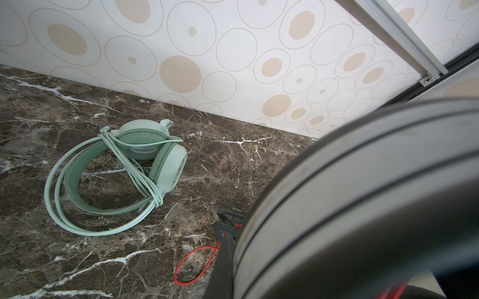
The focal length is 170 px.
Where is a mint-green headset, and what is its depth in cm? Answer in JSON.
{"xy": [142, 140], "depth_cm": 32.2}
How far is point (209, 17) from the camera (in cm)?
34.8
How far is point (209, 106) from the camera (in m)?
0.550
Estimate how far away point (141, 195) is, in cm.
35.5
